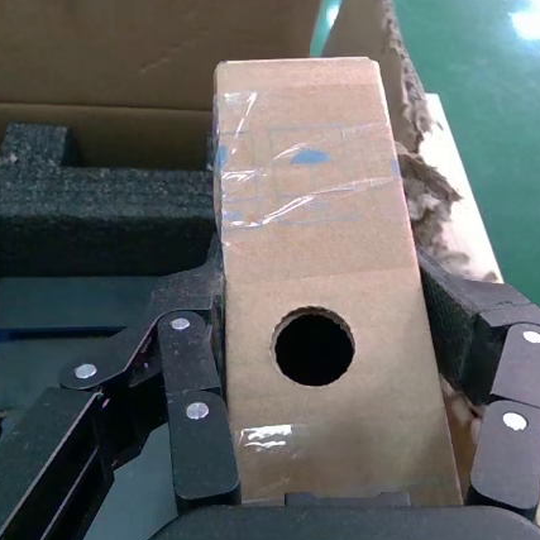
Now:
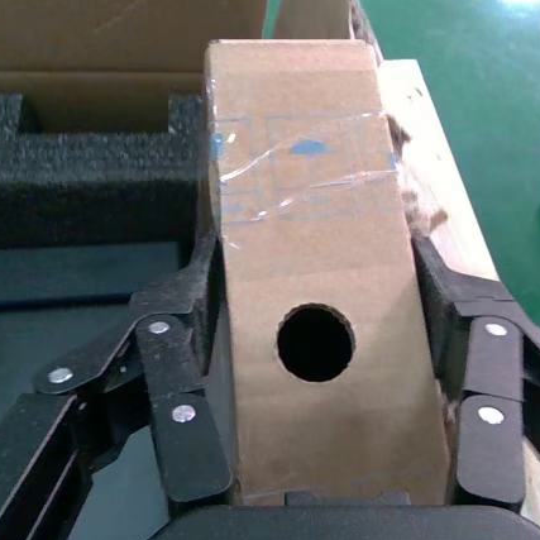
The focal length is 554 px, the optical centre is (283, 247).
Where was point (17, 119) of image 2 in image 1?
[61, 152]
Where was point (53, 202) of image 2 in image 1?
[92, 234]
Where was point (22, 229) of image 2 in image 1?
[59, 258]
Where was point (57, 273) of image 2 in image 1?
[90, 302]
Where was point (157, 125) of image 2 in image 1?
[197, 164]
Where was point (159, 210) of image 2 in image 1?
[194, 245]
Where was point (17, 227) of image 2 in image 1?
[54, 255]
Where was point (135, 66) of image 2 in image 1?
[177, 103]
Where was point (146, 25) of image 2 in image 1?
[191, 66]
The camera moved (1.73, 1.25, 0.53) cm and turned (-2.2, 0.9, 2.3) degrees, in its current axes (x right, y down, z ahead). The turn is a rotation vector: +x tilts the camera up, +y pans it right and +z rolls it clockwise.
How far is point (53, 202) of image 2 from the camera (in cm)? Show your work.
Match in image 1: (92, 234)
Lens distortion: small
Without the rotation = (92, 234) rotated by (2.2, -0.9, -2.3) degrees = (81, 220)
Shift in x = 81 − 53 = 28 px
Pixels from centre = 81 − 283 = -202 px
Depth = (focal length × move right − pixels from centre × move ahead) / shift = (554 × 1.73 − (-202) × 0.53) / 28 = (958.42 − (-107.06)) / 28 = 1065.48 / 28 = 38.1 cm
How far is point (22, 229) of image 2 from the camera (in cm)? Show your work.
Match in image 1: (59, 258)
Lens distortion: small
Without the rotation = (59, 258) rotated by (2.2, -0.9, -2.3) degrees = (49, 246)
Shift in x = 49 − 22 = 27 px
Pixels from centre = 49 − 283 = -234 px
Depth = (focal length × move right − pixels from centre × move ahead) / shift = (554 × 1.73 − (-234) × 0.53) / 27 = (958.42 − (-124.02)) / 27 = 1082.44 / 27 = 40.1 cm
